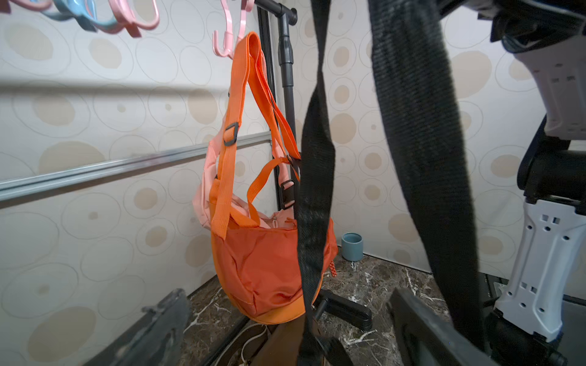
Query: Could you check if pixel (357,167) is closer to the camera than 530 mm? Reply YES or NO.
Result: NO.
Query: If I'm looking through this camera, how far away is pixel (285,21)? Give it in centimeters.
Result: 42.2 cm.
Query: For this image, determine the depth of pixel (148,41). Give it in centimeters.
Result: 52.9 cm.
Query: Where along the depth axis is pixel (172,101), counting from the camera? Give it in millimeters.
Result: 592 mm.
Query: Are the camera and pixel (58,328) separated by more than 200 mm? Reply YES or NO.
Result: YES.
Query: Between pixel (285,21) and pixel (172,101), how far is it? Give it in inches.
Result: 15.1 in.
